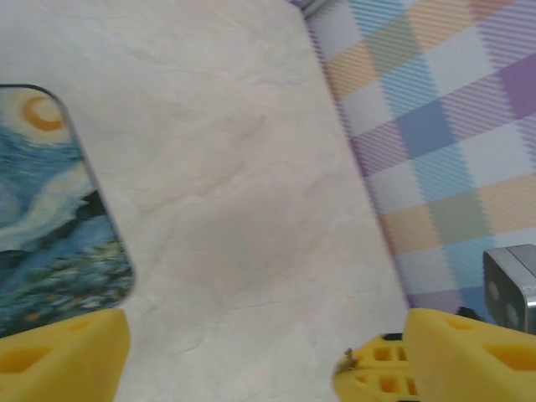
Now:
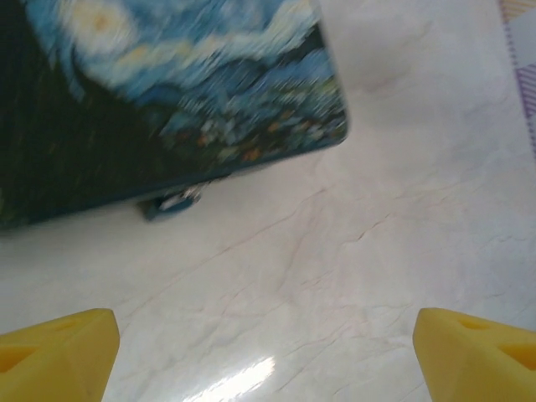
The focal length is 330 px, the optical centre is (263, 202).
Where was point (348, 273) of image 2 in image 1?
[191, 383]
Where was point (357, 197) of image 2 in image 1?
[195, 302]
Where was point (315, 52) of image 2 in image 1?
[90, 221]
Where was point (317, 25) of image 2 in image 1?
[96, 192]
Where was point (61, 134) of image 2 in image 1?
out of view
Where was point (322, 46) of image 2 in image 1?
[102, 211]
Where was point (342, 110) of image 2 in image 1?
[129, 267]
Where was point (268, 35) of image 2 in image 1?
[26, 221]
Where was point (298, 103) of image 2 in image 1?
[69, 280]
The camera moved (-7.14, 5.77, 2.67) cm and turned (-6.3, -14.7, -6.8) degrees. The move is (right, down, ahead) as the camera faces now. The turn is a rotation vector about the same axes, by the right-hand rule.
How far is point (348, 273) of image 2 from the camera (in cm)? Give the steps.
Match in image 1: (191, 383)
Lens distortion: small
With the camera's turn undone = (191, 383) rotated by (6.3, 14.7, 6.8) degrees = (261, 330)
Shift in x = 261 - 348 = -87 px
Pixels from centre = 261 - 263 = -2 px
Depth = (focal length * move right - pixels from centre * move ahead) / shift = (330 * (-7.14) - (-2) * 2.67) / (-87) = (-2356.2 - (-5.34)) / (-87) = -2350.86 / (-87) = 27.0 cm
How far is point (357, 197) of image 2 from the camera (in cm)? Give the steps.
Match in image 1: (195, 302)
Lens distortion: small
With the camera's turn undone = (195, 302) rotated by (6.3, 14.7, 6.8) degrees = (272, 258)
Shift in x = 272 - 357 = -85 px
Pixels from centre = 272 - 263 = 9 px
Depth = (focal length * move right - pixels from centre * move ahead) / shift = (330 * (-7.14) - 9 * 2.67) / (-85) = (-2356.2 - 24.03) / (-85) = -2380.23 / (-85) = 28.0 cm
